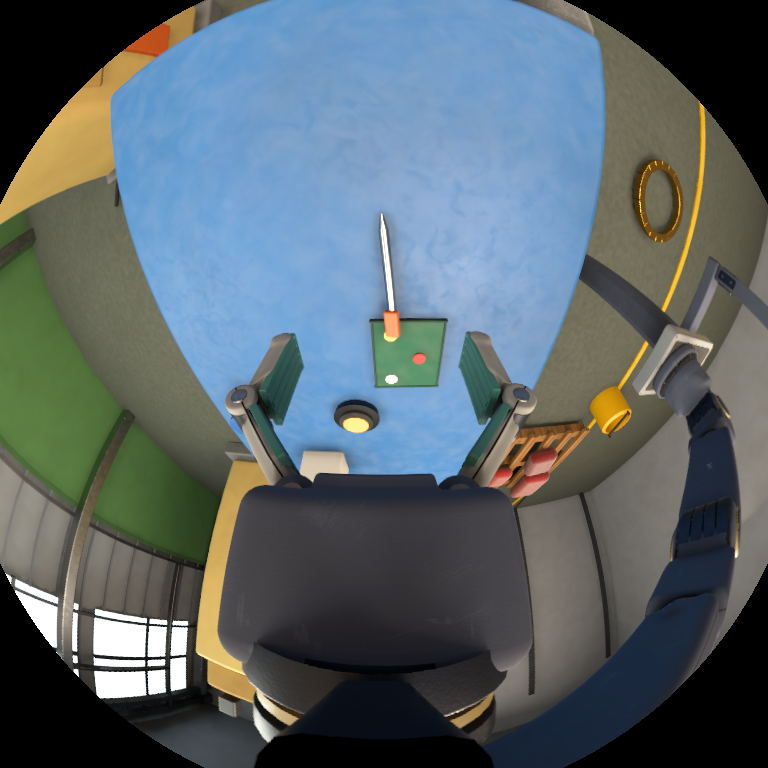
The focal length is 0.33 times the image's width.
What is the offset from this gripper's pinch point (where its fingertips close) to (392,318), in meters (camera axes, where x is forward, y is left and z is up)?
(0.237, -0.015, 0.080)

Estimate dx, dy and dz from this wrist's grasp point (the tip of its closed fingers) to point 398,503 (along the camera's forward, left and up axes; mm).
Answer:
(-82, -5, -44)

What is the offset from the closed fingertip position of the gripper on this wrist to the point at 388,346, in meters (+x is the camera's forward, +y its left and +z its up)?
(0.300, -0.010, 0.047)

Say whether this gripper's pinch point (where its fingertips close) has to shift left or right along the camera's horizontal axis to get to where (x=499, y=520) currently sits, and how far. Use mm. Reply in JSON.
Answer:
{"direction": "right", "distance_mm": 28}

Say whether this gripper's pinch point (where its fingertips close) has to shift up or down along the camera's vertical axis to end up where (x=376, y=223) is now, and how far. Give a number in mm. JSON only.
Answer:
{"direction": "up", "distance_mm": 197}

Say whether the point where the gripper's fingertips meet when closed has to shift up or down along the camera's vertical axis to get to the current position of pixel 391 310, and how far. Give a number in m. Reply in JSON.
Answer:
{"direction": "up", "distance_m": 0.092}

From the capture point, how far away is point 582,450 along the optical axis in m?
2.58

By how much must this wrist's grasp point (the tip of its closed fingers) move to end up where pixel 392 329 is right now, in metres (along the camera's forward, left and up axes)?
(0.250, -0.015, 0.066)

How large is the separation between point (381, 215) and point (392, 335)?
0.18 meters

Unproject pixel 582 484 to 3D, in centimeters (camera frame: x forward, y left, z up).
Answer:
(366.1, -388.0, -196.4)

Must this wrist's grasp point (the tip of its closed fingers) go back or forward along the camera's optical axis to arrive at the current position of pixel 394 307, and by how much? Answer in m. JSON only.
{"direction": "forward", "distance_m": 0.234}

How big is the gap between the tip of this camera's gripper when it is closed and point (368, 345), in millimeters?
313

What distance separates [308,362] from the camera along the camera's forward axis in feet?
1.55

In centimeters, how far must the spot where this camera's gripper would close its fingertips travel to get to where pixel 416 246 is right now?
25.6

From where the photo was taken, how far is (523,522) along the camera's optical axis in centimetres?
398.8

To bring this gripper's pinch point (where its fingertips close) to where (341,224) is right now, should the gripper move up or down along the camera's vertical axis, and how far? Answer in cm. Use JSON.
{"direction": "up", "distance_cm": 19.7}

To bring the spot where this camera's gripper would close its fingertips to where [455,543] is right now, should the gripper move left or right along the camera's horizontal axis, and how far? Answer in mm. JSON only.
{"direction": "right", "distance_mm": 17}

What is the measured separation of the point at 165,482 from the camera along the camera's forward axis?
9.031 feet
